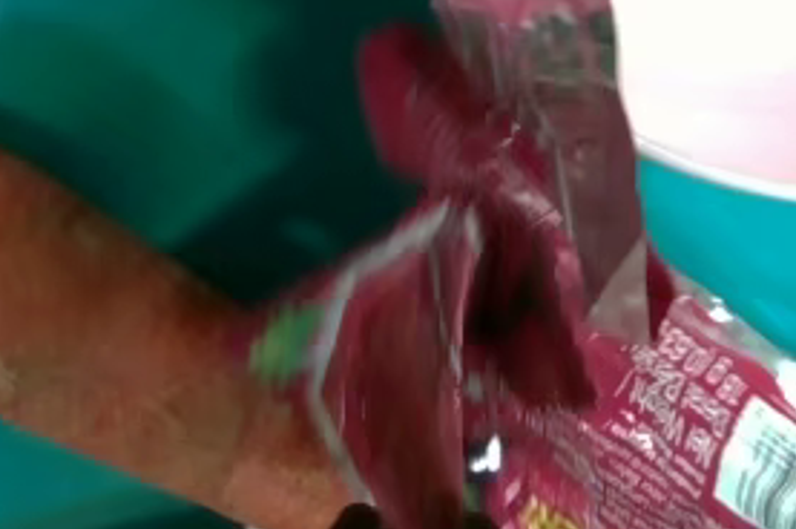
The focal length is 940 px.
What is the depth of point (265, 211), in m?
0.13
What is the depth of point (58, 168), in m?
0.13
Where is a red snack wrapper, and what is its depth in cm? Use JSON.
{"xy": [708, 510], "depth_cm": 12.5}
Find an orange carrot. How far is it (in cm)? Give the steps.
Position in the image: (18, 294)
Edge pixels: (39, 431), (157, 254)
Size in the image = √((157 − 39)² + (431 − 254)²) = 213 px
True size ≈ 2.5 cm
Depth = focal length × true size / size in the image = 940 × 2.5 / 213 = 11.0 cm
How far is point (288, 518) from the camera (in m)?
0.12
